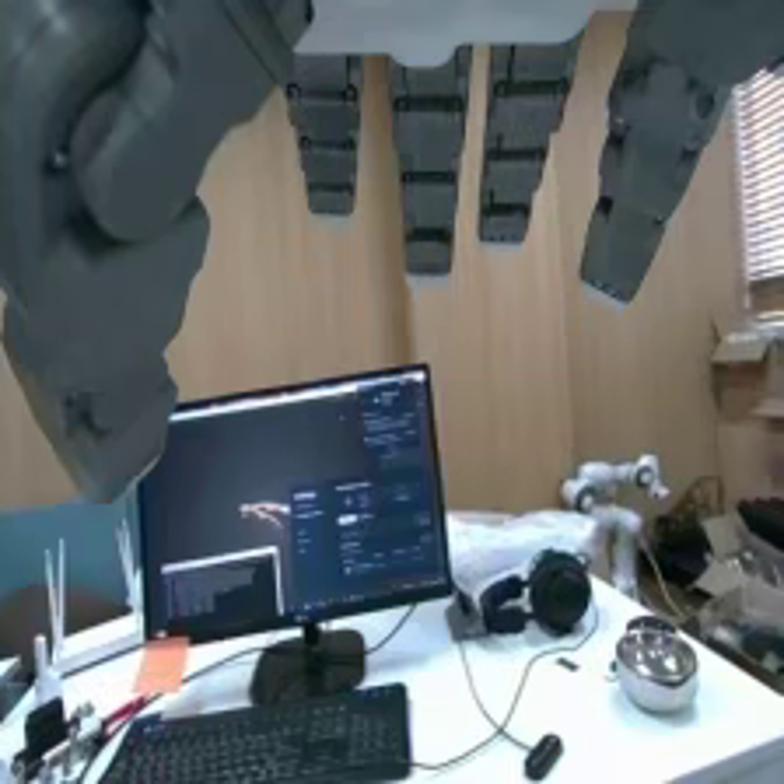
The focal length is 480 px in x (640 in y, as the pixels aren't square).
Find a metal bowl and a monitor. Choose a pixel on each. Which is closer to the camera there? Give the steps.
Metal bowl: at (656, 663), depth ≈ 69.7 cm
Monitor: at (299, 509), depth ≈ 87.2 cm
Compare the depths: 69.7 < 87.2
Closer: metal bowl
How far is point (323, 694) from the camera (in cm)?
78.9
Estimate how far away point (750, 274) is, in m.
3.136
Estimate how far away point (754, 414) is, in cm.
286.8
